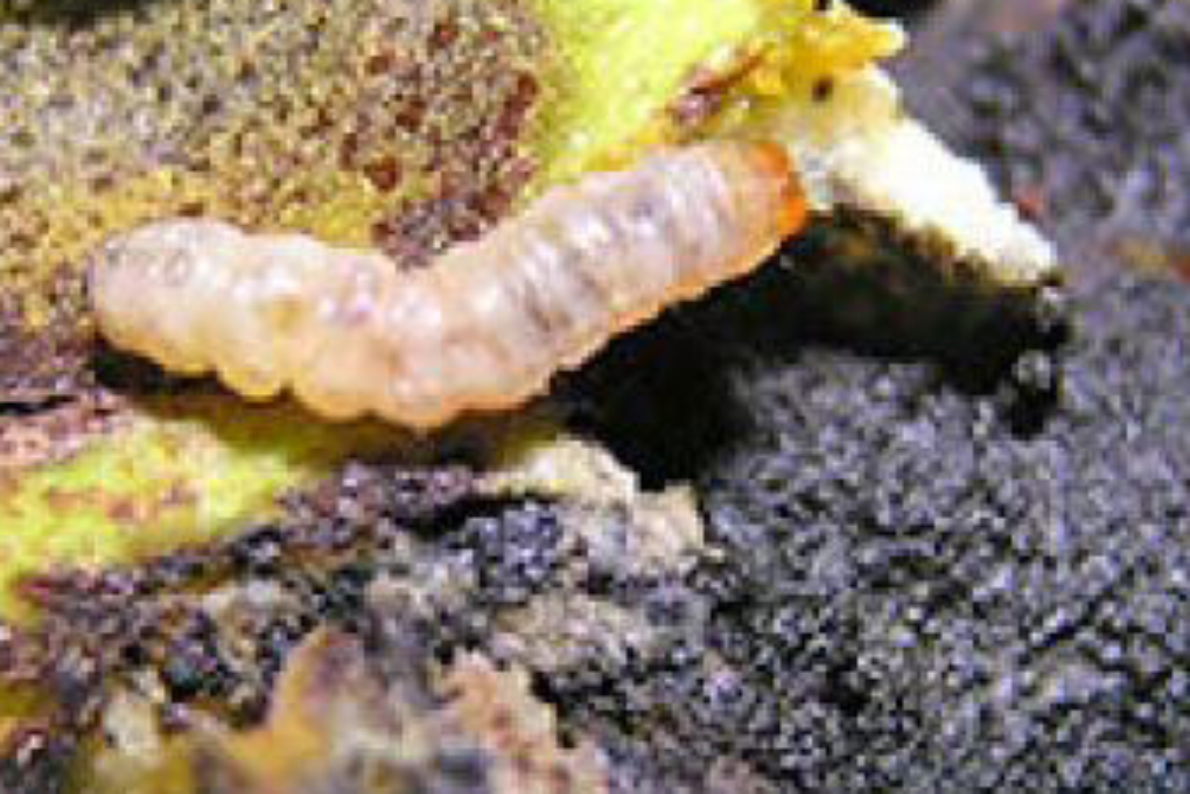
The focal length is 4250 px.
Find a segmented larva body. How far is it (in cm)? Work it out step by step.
Position in the image: (446, 299)
Edge pixels: (110, 341), (796, 229)
Span in pixels = √((796 − 110)² + (341 − 229)²) = 695 px
True span ≈ 1.1 cm
Distance from the camera = focal length × true span ÷ span in pixels = 4250 × 1.1 ÷ 695 = 6.7 cm
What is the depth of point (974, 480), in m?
0.073
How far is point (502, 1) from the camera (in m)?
0.071
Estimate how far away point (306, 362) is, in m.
0.067
